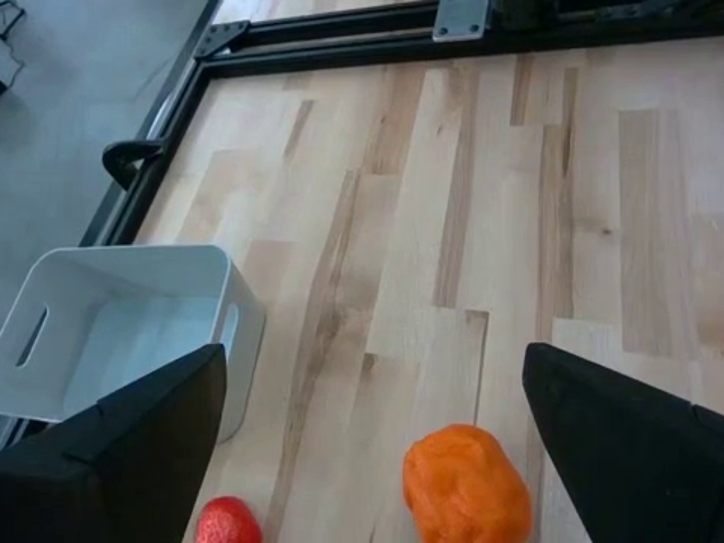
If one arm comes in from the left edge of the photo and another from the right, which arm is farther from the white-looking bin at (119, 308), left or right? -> right
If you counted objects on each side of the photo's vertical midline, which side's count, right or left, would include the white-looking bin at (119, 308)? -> left
